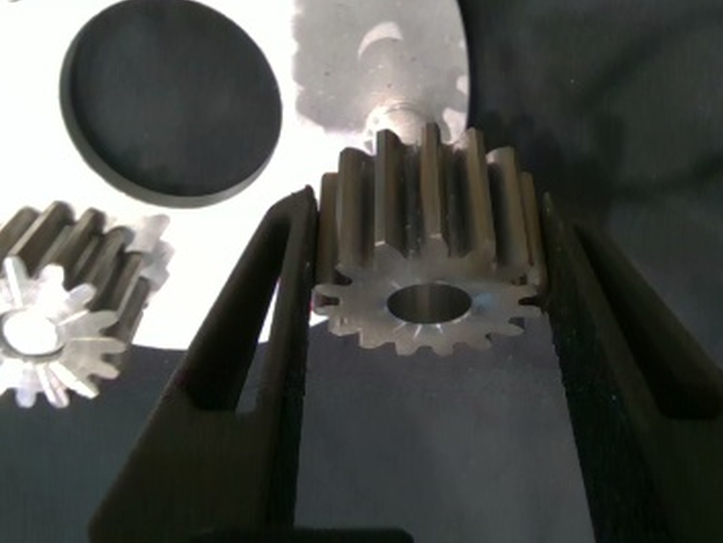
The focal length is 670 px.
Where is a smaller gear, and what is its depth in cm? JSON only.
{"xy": [50, 287], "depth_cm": 14.0}
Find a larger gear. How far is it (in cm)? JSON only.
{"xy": [433, 242], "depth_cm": 10.3}
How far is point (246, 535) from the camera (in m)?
0.061
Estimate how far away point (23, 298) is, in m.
0.142
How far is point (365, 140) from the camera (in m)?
0.160
